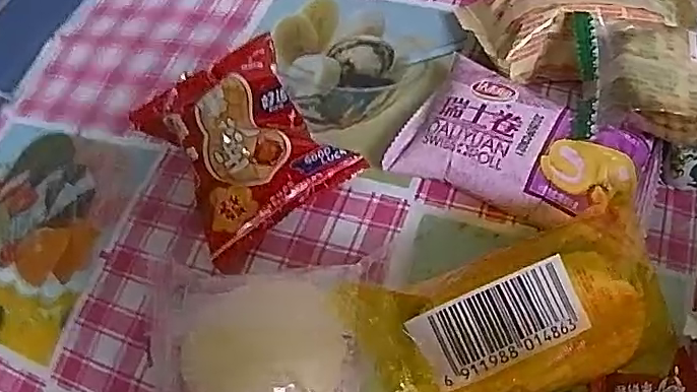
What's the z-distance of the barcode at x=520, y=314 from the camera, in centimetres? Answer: Approximately 18.1 centimetres
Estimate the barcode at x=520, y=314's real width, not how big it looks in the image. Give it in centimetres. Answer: Approximately 2.4 centimetres
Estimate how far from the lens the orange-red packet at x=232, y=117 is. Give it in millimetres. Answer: Approximately 234 millimetres
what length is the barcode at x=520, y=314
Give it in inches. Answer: Approximately 1.9 inches
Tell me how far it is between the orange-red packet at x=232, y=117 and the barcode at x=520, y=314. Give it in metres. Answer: Approximately 0.138 metres
